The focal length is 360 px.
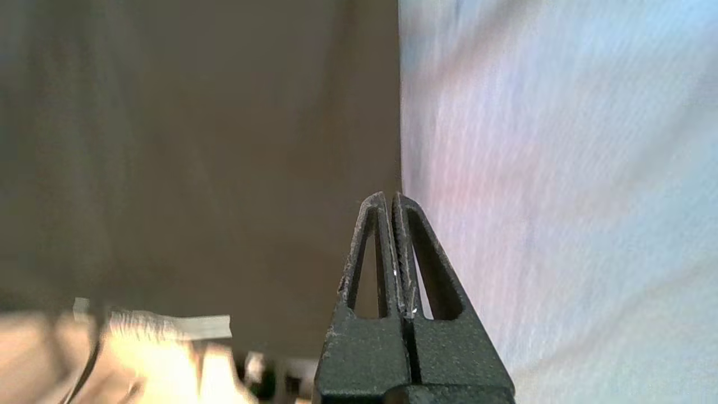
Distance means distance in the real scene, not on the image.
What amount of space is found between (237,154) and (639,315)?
8.99 inches

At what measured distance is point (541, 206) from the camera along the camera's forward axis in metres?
0.183

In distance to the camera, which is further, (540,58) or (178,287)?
(178,287)

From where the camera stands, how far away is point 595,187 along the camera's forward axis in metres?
0.172

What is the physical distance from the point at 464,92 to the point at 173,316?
22.3cm

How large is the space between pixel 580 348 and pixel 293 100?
206 mm

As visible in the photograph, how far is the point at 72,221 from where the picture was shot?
22.8 centimetres

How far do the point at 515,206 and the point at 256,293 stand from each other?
0.156 meters

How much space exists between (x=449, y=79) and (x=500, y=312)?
0.133 metres

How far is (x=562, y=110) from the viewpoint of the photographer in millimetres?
166

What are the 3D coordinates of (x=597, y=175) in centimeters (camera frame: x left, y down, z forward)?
(-11.3, -1.3, 17.1)

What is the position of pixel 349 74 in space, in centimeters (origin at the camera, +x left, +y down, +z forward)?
(0.5, -6.0, 16.9)

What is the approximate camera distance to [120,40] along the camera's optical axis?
0.610ft

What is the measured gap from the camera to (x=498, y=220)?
0.191 meters

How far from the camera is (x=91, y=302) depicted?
24.5 cm

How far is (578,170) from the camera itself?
17.2cm

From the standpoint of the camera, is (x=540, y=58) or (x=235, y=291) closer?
(x=540, y=58)

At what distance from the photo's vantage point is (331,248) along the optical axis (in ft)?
0.660

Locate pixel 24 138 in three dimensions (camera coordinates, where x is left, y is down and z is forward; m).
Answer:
(0.201, -0.039, 0.216)

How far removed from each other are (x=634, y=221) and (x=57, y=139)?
1.043 ft
